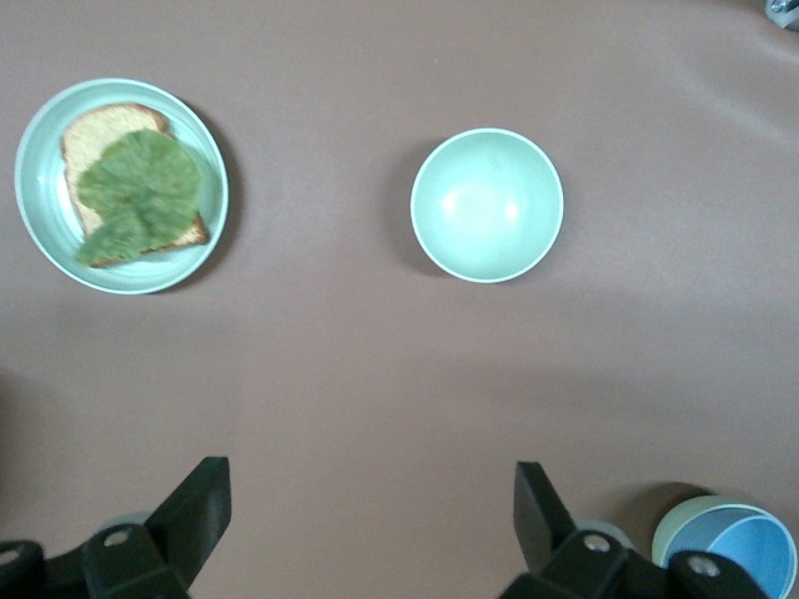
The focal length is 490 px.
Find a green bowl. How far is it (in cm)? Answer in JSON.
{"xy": [487, 196], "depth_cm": 46.8}
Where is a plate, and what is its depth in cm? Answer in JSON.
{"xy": [43, 199], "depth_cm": 45.9}
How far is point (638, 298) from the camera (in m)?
0.492
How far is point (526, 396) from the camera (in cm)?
50.4
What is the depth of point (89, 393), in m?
0.501
